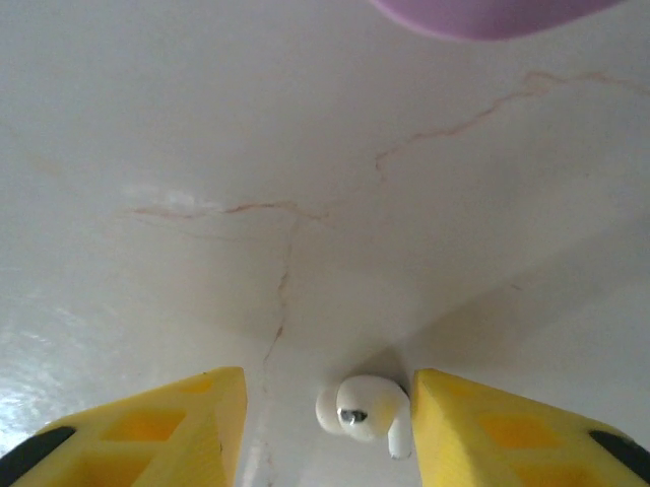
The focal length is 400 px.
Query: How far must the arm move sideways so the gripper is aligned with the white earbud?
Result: 1.0 cm right
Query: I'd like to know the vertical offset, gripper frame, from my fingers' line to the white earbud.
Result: 0.9 cm down
